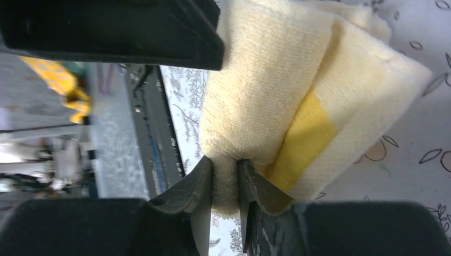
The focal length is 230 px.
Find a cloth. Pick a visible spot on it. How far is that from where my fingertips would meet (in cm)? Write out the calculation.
Where the fingertips would meet: at (226, 157), depth ≈ 14.9 cm
Cloth: at (309, 54), depth ≈ 9.5 cm
Ahead = object depth − fingertip depth = 9.5 − 14.9 = -5.4 cm
Right of the fingertips ≈ 3.5 cm
Down from the fingertips ≈ -4.9 cm
Straight-line distance = √(ahead² + right² + down²) = √((-5.4)² + 3.5² + (-4.9)²) = 8.1 cm
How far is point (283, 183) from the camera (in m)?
0.122
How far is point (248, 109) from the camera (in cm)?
10.7
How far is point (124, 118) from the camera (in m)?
0.416
